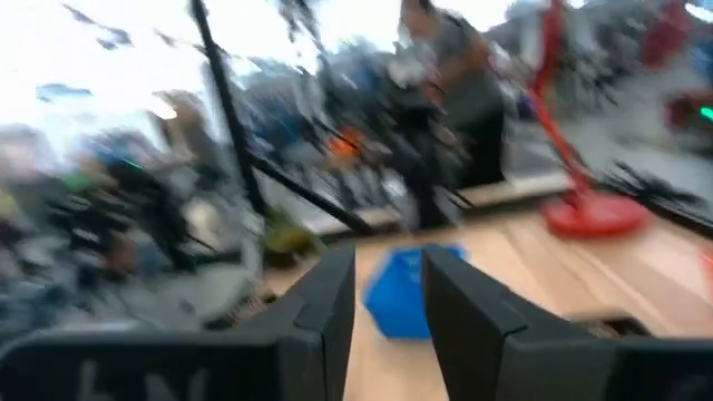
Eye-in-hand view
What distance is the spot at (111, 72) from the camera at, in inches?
Around 113.0 in
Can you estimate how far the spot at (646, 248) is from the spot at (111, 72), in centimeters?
Around 352.2 cm
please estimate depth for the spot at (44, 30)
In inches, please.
Around 106.0 in
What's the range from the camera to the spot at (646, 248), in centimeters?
Around 52.8 cm
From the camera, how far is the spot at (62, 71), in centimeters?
Around 278.4 cm
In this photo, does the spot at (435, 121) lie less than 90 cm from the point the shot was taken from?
Yes
